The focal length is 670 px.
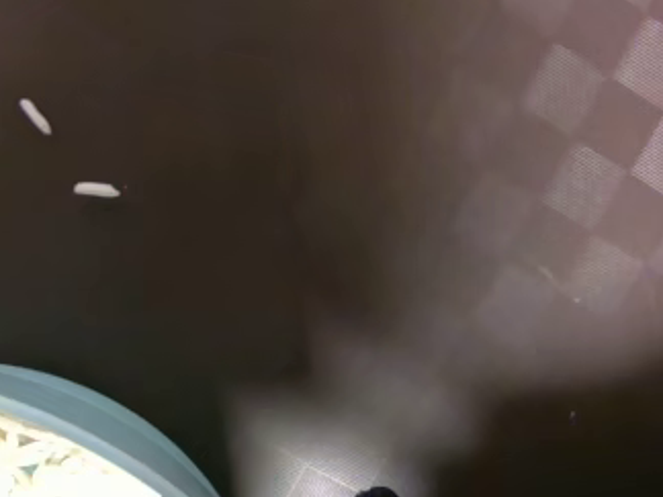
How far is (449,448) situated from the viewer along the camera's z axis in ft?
0.410

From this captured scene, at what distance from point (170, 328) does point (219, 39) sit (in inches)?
1.99

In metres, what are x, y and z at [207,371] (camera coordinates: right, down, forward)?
(-0.022, 0.022, 0.117)

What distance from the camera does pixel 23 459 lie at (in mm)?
103

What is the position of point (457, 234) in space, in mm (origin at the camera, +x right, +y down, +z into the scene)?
(22, -2, 122)

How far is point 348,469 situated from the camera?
12.2cm

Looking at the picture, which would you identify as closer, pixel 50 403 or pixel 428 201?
pixel 50 403

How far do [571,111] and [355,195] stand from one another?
0.042m

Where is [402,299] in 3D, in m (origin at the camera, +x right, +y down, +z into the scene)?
(0.012, 0.009, 0.122)

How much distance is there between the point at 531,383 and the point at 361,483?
0.037 meters

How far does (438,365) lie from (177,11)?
7.7 cm

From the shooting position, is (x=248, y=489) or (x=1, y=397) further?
(x=248, y=489)

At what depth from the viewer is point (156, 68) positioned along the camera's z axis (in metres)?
0.113

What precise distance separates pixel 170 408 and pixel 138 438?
0.037 ft

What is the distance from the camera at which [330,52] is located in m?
0.117

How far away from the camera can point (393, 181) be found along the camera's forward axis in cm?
12.0

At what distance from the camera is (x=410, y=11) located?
4.66 inches

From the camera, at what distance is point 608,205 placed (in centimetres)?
12.6

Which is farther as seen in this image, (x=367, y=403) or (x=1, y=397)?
(x=367, y=403)

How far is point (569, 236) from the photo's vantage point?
12.5 centimetres

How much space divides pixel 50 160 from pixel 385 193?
58mm
